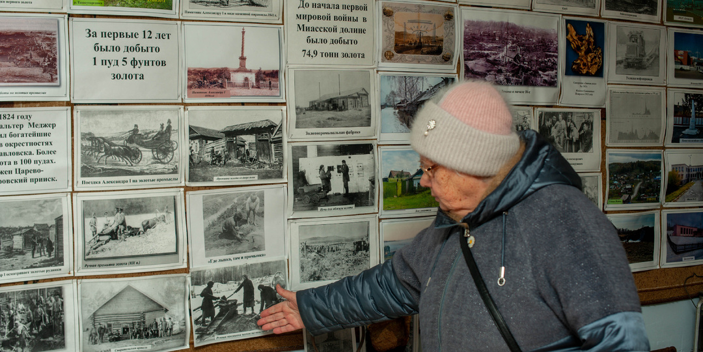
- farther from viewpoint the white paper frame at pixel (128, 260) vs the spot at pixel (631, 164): The spot at pixel (631, 164)
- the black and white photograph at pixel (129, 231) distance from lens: 4.4 feet
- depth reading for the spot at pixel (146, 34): 4.3 feet
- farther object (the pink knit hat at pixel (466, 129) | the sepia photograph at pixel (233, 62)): The sepia photograph
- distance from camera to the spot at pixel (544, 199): 3.2 feet
